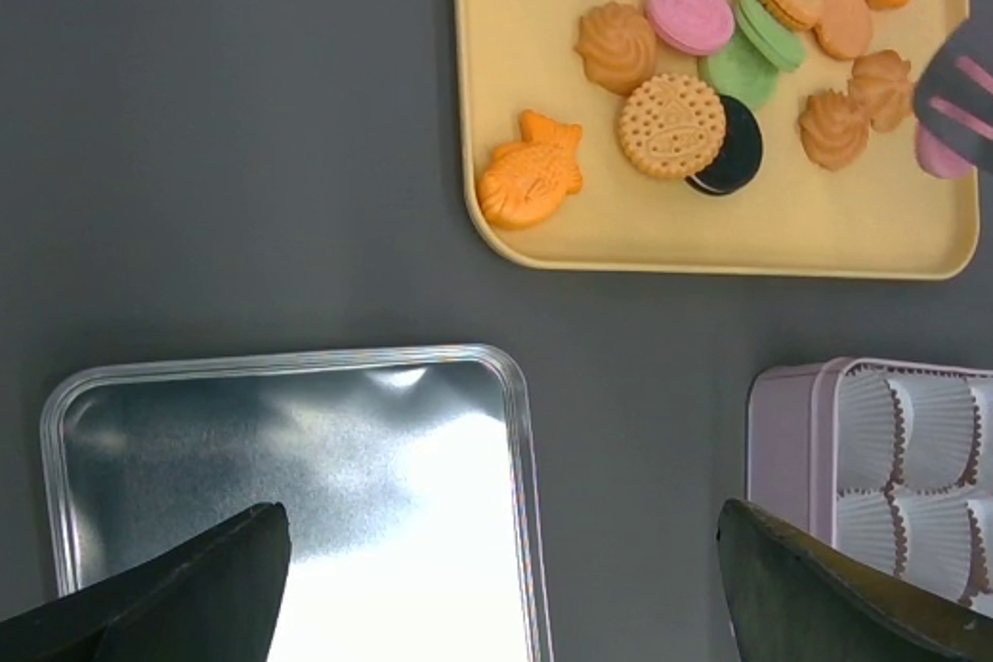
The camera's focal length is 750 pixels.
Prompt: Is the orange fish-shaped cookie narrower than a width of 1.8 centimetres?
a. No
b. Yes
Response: a

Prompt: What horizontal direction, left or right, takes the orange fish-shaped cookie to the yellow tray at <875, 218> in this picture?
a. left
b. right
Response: b

